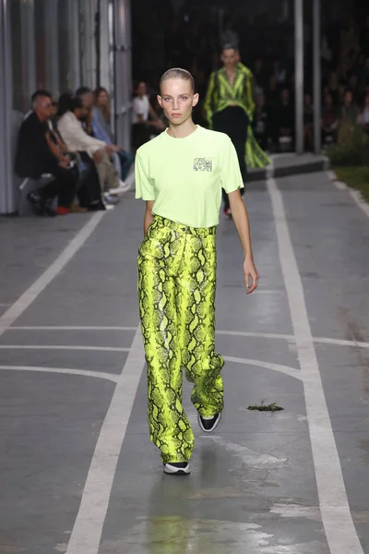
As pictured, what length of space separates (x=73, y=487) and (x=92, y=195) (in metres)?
14.3

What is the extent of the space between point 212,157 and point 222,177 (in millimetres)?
121

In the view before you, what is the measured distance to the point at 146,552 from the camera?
5918 mm

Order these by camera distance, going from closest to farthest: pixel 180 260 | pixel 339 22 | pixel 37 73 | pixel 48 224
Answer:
pixel 180 260 → pixel 48 224 → pixel 37 73 → pixel 339 22

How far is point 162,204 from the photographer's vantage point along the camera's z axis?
730 cm

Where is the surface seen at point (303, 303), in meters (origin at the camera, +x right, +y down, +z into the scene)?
(0.87, 0.19, 12.62)

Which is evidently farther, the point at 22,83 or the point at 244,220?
the point at 22,83

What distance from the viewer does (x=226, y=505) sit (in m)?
6.58

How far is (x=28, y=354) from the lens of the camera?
34.2 feet

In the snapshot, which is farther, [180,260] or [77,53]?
[77,53]

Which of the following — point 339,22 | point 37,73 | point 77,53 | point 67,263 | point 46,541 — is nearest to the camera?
point 46,541

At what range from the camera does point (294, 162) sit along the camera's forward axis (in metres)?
29.7

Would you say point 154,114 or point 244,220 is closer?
point 244,220

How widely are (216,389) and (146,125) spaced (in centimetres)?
2533

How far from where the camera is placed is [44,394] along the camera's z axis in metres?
9.04

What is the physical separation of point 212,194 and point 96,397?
200cm

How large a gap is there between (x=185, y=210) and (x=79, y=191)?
14.0 meters

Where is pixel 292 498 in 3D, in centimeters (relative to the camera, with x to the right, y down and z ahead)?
(42, 86, 670)

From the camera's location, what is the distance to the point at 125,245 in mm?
16969

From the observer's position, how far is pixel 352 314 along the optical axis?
39.5 ft

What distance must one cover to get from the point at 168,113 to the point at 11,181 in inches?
546

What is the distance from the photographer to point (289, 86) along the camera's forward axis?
124ft

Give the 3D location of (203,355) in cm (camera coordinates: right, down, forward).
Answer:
(8, 34, 752)
